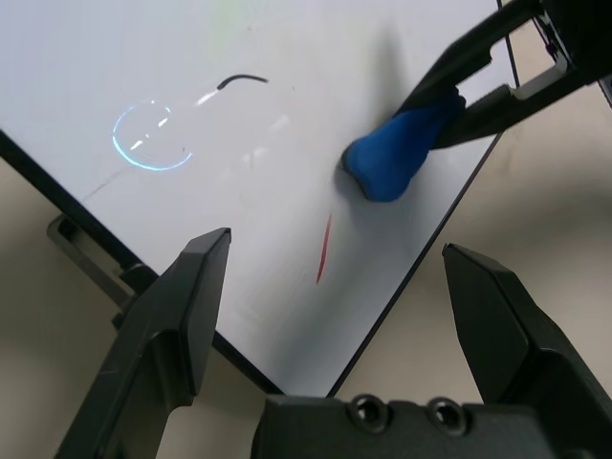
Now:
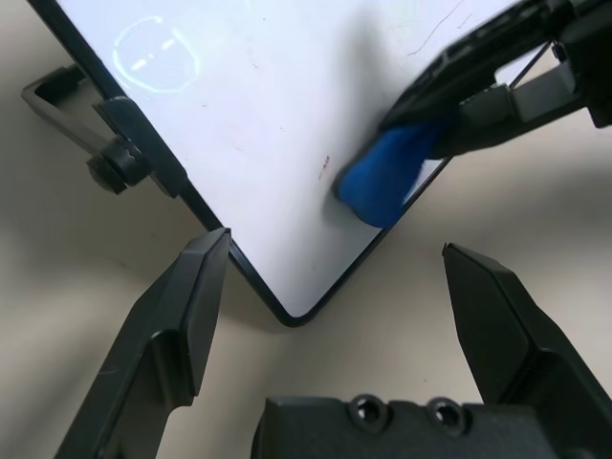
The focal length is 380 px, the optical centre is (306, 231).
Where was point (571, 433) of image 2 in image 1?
on the gripper
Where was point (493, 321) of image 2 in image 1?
on the gripper
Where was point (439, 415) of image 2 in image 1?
on the gripper
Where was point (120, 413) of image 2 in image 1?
on the gripper
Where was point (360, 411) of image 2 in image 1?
on the gripper
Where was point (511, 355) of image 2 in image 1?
on the gripper
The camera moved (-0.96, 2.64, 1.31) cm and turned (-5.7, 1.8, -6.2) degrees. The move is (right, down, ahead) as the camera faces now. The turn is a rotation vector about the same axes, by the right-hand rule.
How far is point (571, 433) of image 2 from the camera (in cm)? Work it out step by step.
Same point in image 1: it moves with the camera, so can't triangulate
Estimated depth ≈ 7.2 cm
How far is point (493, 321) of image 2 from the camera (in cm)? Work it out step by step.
Same point in image 1: it moves with the camera, so can't triangulate
Estimated depth ≈ 9.2 cm
